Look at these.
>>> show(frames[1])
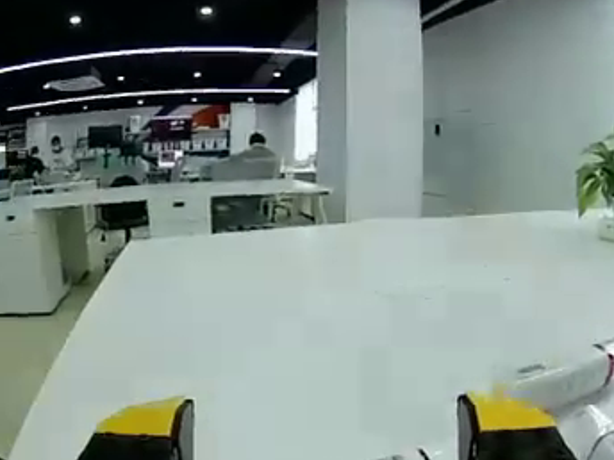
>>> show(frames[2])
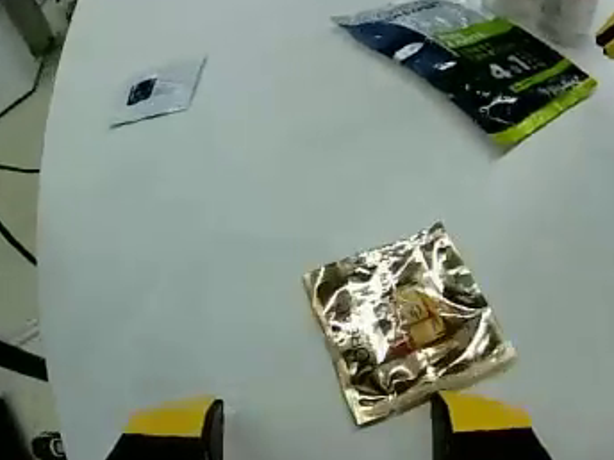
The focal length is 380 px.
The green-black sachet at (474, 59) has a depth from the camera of 0.2m.
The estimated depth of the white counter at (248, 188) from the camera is 0.2m.
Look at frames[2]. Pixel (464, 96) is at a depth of 0.2m.
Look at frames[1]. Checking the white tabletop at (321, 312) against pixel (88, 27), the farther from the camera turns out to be pixel (88, 27).
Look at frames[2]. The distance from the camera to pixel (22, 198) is 1.3m.
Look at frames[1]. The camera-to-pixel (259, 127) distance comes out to 4.8m.
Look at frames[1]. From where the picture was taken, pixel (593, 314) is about 0.4m away.
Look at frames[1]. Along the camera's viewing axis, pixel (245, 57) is 4.7m out.
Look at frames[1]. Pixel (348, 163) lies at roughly 2.7m from the camera.
